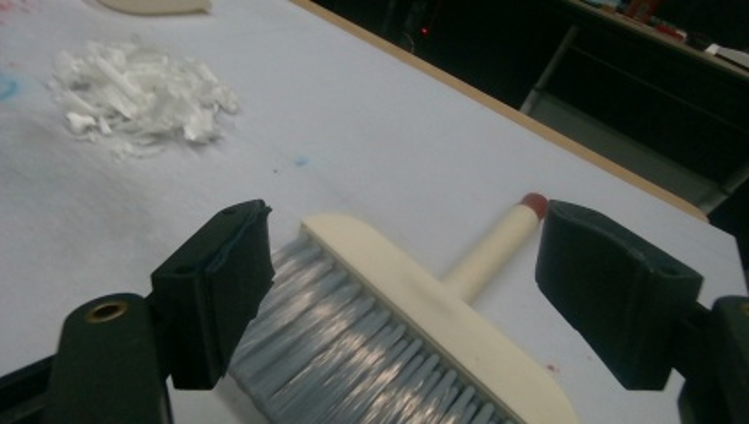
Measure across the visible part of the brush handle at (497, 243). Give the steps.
True size ≈ 2.2 cm
Endpoints: (486, 233), (510, 256)
Size in the image = √((510 − 486)² + (256 − 233)²) = 33 px
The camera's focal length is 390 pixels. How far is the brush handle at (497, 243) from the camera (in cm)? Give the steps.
Distance = focal length × true size / size in the image = 390 × 2.2 / 33 = 26.0 cm
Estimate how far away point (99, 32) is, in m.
0.329
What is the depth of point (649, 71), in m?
1.333
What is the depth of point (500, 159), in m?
0.366
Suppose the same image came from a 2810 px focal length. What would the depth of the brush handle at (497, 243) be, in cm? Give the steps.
Distance = focal length × true size / size in the image = 2810 × 2.2 / 33 = 187.3 cm
